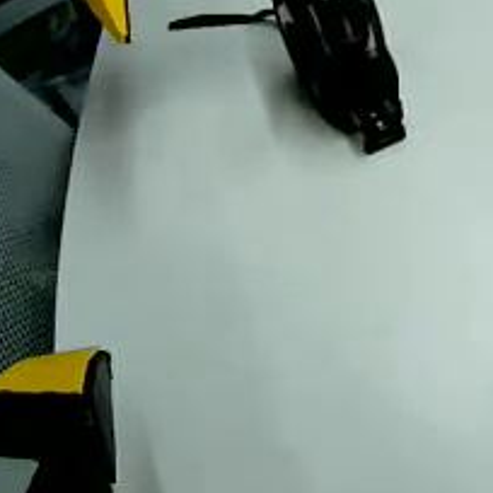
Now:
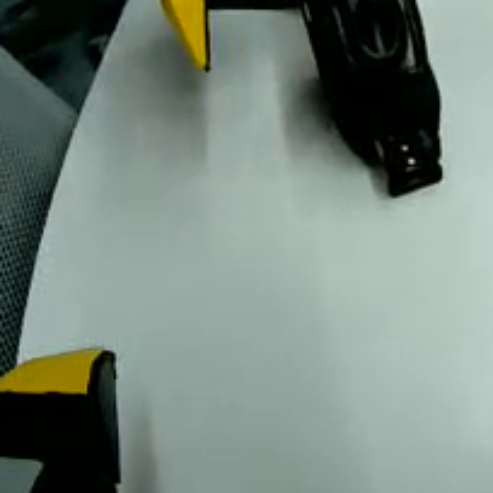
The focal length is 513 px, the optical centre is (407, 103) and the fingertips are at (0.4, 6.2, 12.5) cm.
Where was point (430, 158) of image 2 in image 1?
[395, 121]
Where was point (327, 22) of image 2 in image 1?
[304, 19]
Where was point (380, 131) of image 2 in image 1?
[353, 105]
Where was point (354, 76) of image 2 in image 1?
[328, 61]
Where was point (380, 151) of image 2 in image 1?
[355, 118]
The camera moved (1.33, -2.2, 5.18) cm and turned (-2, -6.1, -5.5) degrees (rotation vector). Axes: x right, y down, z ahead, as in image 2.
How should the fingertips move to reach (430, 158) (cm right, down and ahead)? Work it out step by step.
Same point in image 1: (395, 121)
Lens distortion: small
Without the rotation = (395, 121) rotated by (2, 6.1, 5.5) degrees = (449, 105)
Shift in y = 105 - 158 = -53 px
Pixels from centre = 105 - 103 = 2 px
Depth = (focal length * move down - pixels from centre * move ahead) / shift = (513 * (-2.2) - 2 * 5.18) / (-53) = (-1128.6 - 10.36) / (-53) = -1138.96 / (-53) = 21.5 cm
Right of the camera = (x - centre x) * depth / focal length = (430 - 407) * 21.5 / 513 = 1.0 cm
Down from the camera = (y - centre y) * depth / focal length = (158 - 103) * 21.5 / 513 = 2.3 cm
From the fingertips = (right, down, depth) - fingertips = (1.0, 2.3, 21.5) - (0.4, 6.2, 12.5) = (0.6, -3.9, 9.0) cm
Is that point where the fingertips would close? no
